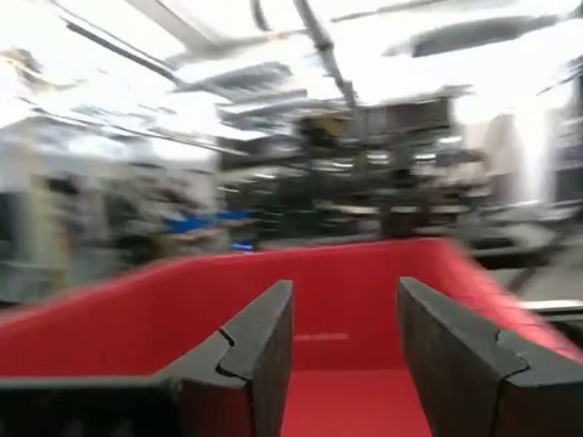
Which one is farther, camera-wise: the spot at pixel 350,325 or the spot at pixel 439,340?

spot at pixel 350,325

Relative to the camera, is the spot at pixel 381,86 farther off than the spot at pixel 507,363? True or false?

True

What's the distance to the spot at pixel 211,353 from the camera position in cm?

6.4

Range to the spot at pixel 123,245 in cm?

509.5

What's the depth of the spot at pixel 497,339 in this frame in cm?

6.8

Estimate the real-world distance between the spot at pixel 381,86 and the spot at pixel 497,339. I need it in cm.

584.8

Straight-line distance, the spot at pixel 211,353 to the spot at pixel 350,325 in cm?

58.1

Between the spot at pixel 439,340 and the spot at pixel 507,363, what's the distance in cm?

1.8

